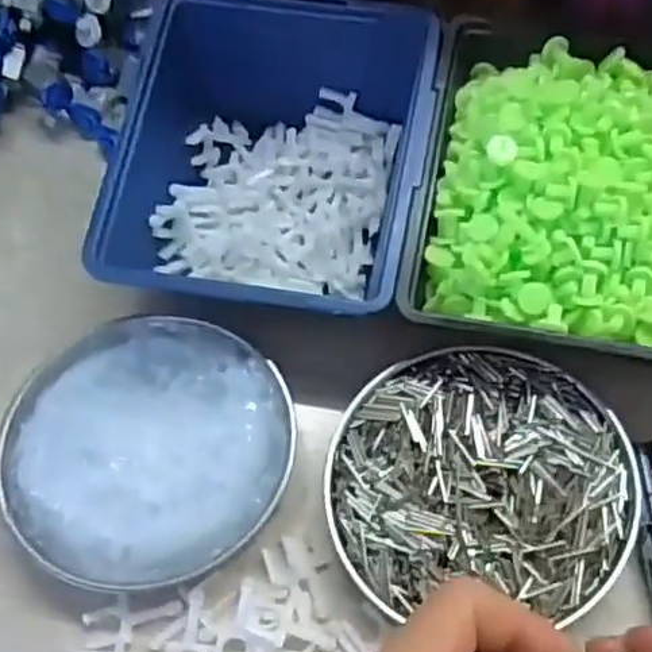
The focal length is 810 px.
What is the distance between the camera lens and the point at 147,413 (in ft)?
1.259

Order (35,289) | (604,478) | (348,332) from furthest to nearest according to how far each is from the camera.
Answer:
(35,289)
(348,332)
(604,478)

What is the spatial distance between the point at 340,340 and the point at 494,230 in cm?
8.8

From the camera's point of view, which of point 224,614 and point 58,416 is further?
point 58,416

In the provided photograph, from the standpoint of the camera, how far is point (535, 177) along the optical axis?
363 millimetres

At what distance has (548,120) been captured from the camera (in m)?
0.370

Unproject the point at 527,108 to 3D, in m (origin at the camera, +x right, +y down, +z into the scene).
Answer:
(0.092, -0.099, 0.374)

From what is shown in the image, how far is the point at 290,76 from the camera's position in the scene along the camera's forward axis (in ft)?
1.634

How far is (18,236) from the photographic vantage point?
462mm

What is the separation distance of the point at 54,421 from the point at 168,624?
10.9cm

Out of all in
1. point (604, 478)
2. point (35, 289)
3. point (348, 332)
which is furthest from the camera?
point (35, 289)

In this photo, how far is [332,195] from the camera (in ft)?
1.440

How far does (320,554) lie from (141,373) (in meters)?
0.124

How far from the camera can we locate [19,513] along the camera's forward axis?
1.200 ft

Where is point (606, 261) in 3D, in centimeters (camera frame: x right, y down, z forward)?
(12.6, -2.9, 35.8)

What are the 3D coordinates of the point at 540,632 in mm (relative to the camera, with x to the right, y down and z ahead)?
(68, 97, 246)

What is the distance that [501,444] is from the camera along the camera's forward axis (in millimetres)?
355

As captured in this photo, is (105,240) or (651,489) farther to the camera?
(105,240)

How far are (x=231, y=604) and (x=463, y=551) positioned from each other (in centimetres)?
10.4

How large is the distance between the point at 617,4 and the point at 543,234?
0.189 m

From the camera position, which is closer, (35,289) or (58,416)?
(58,416)

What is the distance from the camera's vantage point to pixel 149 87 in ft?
1.377

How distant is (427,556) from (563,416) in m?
0.090
